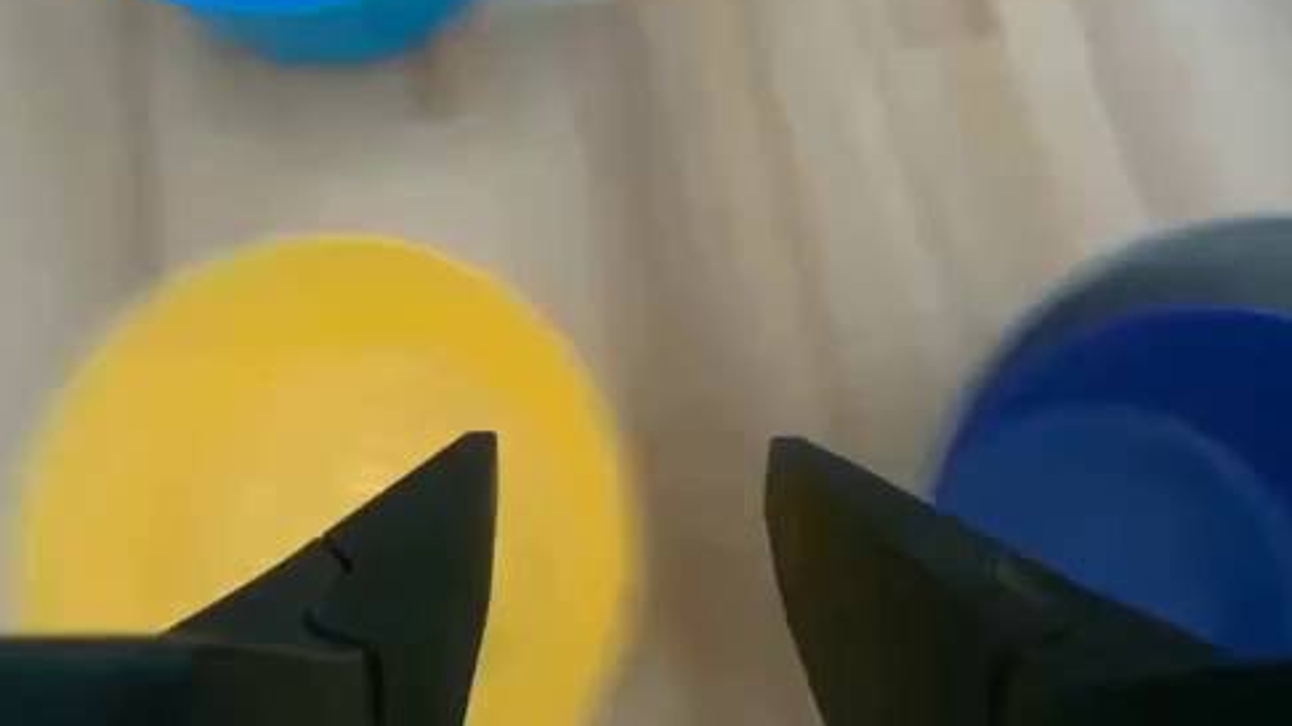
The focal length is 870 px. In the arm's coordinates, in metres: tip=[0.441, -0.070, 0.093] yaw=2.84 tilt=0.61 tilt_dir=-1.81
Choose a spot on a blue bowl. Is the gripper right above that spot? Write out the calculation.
Blue bowl: at (1186, 456)
Going straight down, the gripper lands at: (635, 489)
Gap right in the picture ≈ 0.128 m
Gap up in the picture ≈ 0.008 m
Picture right, in the arm's axes = (cos(yaw), sin(yaw)) = (cos(2.84), sin(2.84)) = (-0.955, 0.297)
Picture up, in the arm's axes = (-sin(yaw), cos(yaw)) = (-0.297, -0.955)
Move = gap right × picture right + gap up × picture up = 0.128 × (-0.955, 0.297) + 0.008 × (-0.297, -0.955) = (-0.125, 0.030) m
Goal = tip + move = (0.441, -0.070) + (-0.125, 0.030) = (0.316, -0.040) m
Distance to move = √((-0.125)² + 0.030²) = 0.129 m
Lined up (within 0.02 m)? 0.129 ≥ 0.02, so no
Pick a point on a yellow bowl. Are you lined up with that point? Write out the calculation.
Yellow bowl: at (328, 352)
Going straight down, the gripper lands at: (635, 489)
Gap right in the picture ≈ -0.070 m
Gap up in the picture ≈ 0.033 m
Picture right, in the arm's axes = (cos(yaw), sin(yaw)) = (cos(2.84), sin(2.84)) = (-0.955, 0.297)
Picture up, in the arm's axes = (-sin(yaw), cos(yaw)) = (-0.297, -0.955)
Move = gap right × picture right + gap up × picture up = -0.070 × (-0.955, 0.297) + 0.033 × (-0.297, -0.955) = (0.057, -0.052) m
Goal = tip + move = (0.441, -0.070) + (0.057, -0.052) = (0.498, -0.122) m
Distance to move = √(0.057² + (-0.052)²) = 0.077 m
Lined up (within 0.02 m)? 0.077 ≥ 0.02, so no
